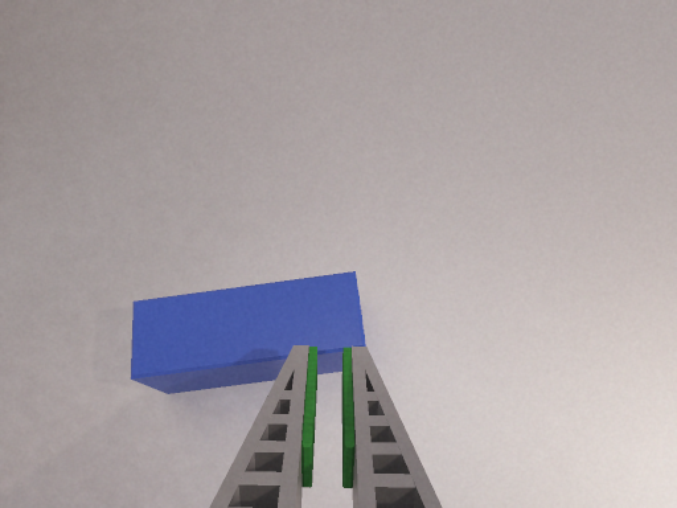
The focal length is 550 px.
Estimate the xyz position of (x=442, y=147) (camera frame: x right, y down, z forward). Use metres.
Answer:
(0.038, -0.039, 0.204)

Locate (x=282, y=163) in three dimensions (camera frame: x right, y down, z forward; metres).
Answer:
(-0.021, -0.034, 0.207)

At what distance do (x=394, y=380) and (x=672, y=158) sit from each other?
0.126 metres

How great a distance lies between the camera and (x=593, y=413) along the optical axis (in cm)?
16.5

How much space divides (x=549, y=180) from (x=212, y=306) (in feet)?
0.407

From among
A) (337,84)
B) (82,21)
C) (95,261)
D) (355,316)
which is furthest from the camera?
(82,21)

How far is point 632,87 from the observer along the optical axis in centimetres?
20.7

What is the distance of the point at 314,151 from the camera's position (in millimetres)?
208

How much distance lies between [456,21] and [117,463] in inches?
8.11

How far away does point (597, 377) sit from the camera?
0.169m

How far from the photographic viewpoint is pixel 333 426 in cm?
17.0

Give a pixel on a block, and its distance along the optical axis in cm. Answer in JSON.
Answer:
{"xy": [243, 332], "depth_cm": 15.3}

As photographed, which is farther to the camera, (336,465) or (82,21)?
(82,21)

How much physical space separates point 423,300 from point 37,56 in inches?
7.72

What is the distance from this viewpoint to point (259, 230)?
0.648 ft

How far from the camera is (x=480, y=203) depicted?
0.194 m

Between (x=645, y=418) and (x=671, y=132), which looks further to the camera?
(x=671, y=132)

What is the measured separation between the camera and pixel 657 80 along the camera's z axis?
0.681 ft
